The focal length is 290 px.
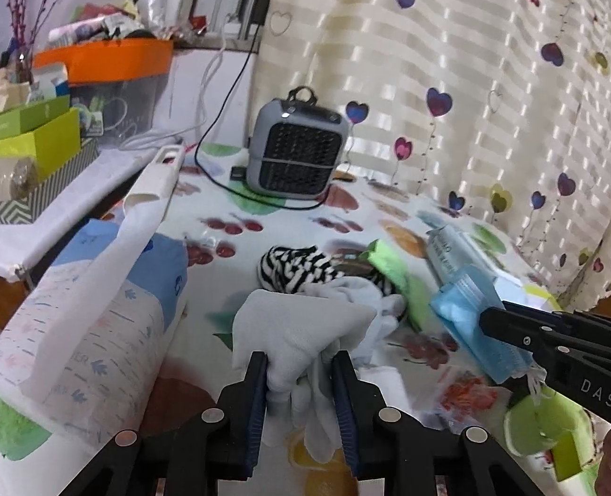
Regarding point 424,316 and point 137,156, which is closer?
point 424,316

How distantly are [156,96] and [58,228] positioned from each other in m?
0.431

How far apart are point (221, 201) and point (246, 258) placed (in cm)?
11.5

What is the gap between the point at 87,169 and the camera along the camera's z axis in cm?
36.7

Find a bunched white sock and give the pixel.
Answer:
(298, 328)

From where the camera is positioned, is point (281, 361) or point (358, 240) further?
point (358, 240)

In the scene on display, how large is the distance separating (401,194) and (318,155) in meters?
0.271

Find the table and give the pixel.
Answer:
(223,492)

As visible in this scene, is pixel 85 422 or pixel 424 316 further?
pixel 424 316

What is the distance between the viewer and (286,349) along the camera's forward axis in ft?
0.326

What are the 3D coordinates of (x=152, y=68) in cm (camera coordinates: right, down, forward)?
(-28.6, -35.9, 42.7)

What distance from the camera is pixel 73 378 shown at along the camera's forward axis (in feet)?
0.275

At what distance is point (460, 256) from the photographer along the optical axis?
0.310 metres

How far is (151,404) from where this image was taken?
0.144 meters

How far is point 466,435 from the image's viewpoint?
5.8 centimetres

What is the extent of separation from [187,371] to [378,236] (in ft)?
0.966

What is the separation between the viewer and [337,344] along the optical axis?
111mm

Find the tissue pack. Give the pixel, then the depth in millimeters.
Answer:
(85, 345), 98 millimeters

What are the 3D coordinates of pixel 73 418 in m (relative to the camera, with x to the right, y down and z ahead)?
(-0.096, 0.066, 0.074)

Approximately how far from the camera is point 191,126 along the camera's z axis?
57.4 centimetres
